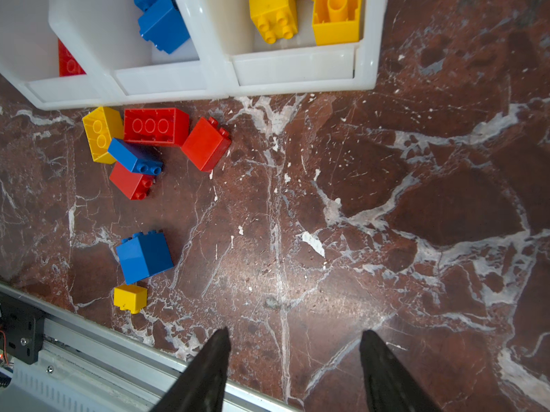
The horizontal direction the yellow brick at pixel (273, 14) must move in the image to reach the blue lego at pixel (143, 251) is left.
Along the image's vertical axis, the blue lego at pixel (143, 251) is displaced from the red lego at pixel (207, 143) in this direction: down.
Along the image's vertical axis, the blue lego at pixel (143, 251) is displaced from the yellow brick at pixel (273, 14) in this direction: down.
